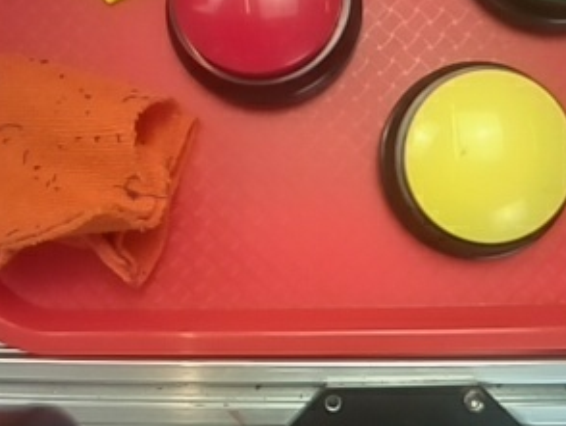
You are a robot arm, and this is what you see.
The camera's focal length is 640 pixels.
Prompt: Give a pixel on the rag, and its distance along the optical axis in millimeters.
Response: (49,166), 280 mm

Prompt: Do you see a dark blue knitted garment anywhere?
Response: no

